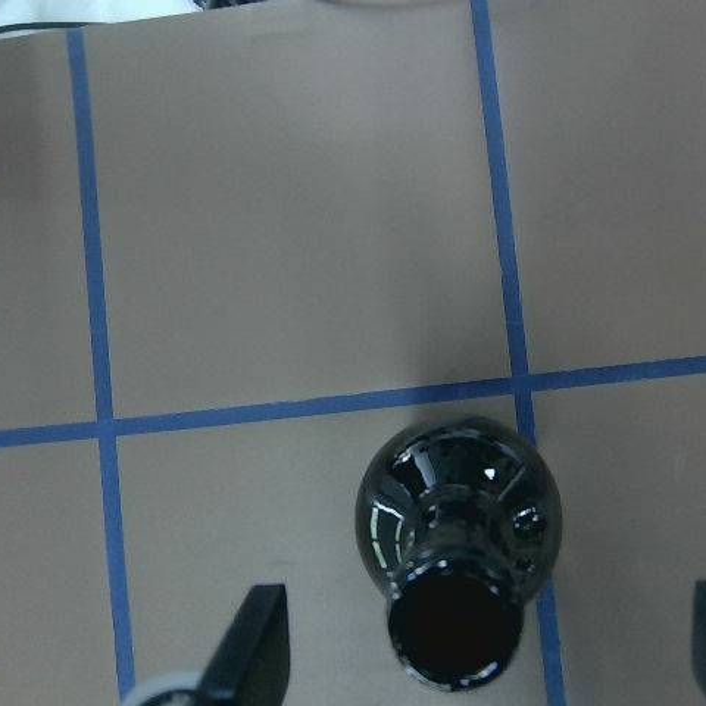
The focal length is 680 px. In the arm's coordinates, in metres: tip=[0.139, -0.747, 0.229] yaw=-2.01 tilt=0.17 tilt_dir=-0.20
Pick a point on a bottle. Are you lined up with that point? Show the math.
Bottle: pixel (456, 514)
Where the gripper would land: (486, 599)
Gap right in the picture: about -0.007 m
Gap up in the picture: about 0.017 m
Picture right, in the arm's axes = (cos(yaw), sin(yaw)) = (cos(-2.01), sin(-2.01)) = (-0.425, -0.905)
Picture up, in the arm's axes = (-sin(yaw), cos(yaw)) = (0.905, -0.425)
Move = gap right * picture right + gap up * picture up = -0.007 * (-0.425, -0.905) + 0.017 * (0.905, -0.425) = (0.018, -0.001) m
Target = tip + move = (0.139, -0.747) + (0.018, -0.001) = (0.157, -0.748) m
Length of the move = sqrt(0.018^2 + (-0.001)^2) = 0.018 m
Lined up (within 0.02 m)? 0.018 < 0.02, so yes
